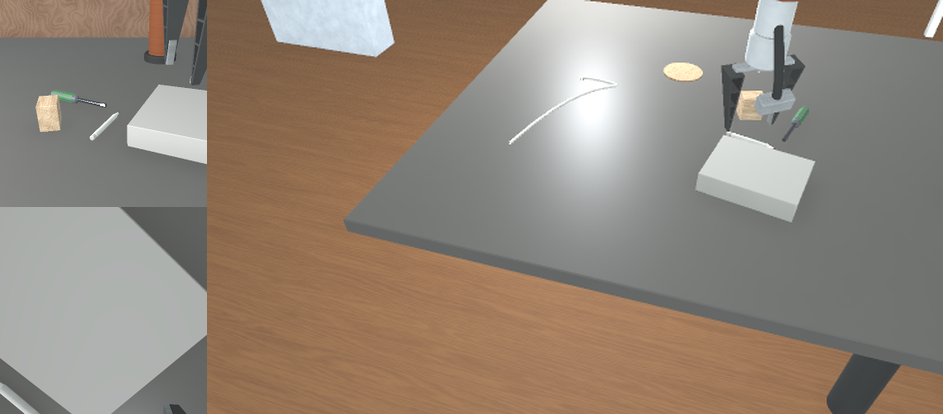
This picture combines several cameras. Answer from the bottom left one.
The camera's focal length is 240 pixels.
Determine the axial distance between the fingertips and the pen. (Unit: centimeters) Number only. 11.2
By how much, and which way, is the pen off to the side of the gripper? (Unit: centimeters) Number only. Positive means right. -7.7
